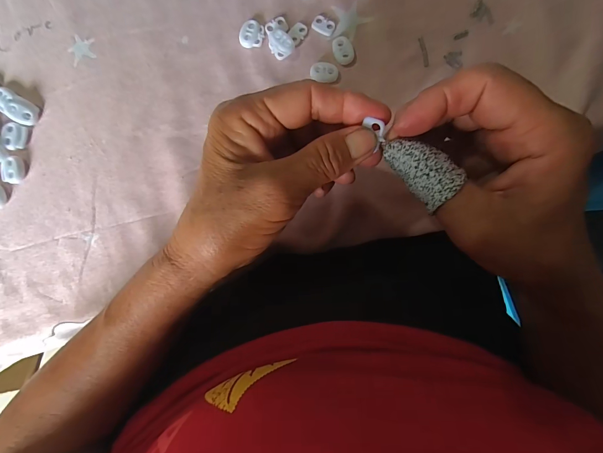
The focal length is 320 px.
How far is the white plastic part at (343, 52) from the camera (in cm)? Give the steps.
Endpoints: (343, 35), (343, 66)
Physical span ≈ 2.4 cm
Span in pixels = 66 − 35 = 31 px
Depth = focal length × physical span / span in pixels = 320 × 2.4 / 31 = 24.8 cm
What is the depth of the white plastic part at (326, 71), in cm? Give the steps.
Endpoints: (309, 73), (338, 73)
Physical span ≈ 2.4 cm
Span in pixels = 338 − 309 = 29 px
Depth = focal length × physical span / span in pixels = 320 × 2.4 / 29 = 26.5 cm
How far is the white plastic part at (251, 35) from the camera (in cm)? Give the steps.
Endpoints: (251, 19), (251, 48)
Physical span ≈ 2.4 cm
Span in pixels = 48 − 19 = 29 px
Depth = focal length × physical span / span in pixels = 320 × 2.4 / 29 = 26.5 cm
